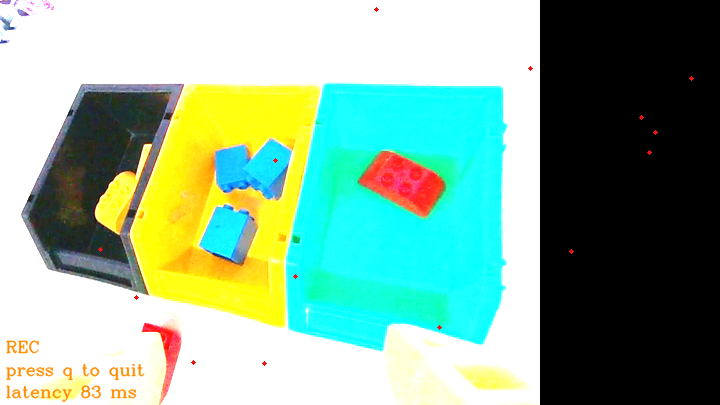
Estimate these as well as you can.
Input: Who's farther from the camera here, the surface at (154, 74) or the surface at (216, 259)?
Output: The surface at (154, 74)
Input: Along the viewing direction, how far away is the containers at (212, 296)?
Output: 27.0 centimeters
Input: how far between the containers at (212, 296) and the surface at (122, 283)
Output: 9.4 centimeters
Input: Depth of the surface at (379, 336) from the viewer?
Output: 23.3 centimeters
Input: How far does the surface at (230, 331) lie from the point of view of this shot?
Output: 29.6 centimeters
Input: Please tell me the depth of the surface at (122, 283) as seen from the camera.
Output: 30.8 centimeters
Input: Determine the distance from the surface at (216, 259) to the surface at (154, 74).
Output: 26.2 centimeters
